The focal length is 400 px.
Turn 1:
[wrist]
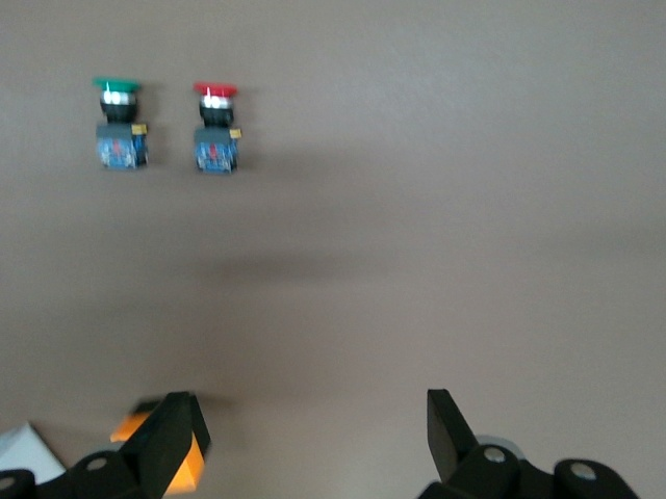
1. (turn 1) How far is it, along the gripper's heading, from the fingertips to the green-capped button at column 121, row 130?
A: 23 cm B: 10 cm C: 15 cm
A: 23 cm
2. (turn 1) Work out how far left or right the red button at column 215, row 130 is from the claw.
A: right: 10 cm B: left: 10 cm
B: left: 10 cm
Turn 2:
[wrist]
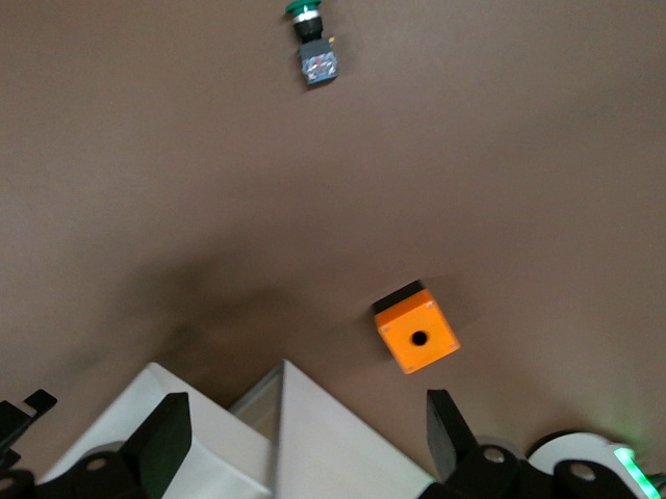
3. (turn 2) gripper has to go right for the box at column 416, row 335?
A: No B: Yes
B: Yes
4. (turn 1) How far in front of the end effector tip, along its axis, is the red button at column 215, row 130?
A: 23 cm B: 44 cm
A: 23 cm
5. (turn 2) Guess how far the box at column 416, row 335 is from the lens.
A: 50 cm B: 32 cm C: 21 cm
A: 50 cm
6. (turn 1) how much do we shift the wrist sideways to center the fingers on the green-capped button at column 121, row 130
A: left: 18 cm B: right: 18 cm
A: left: 18 cm
